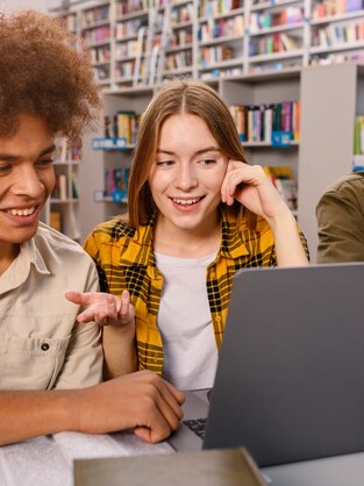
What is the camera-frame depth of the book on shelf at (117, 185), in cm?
472.7
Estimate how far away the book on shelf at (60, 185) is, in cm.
637.5
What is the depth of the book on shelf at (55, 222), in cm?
654.3
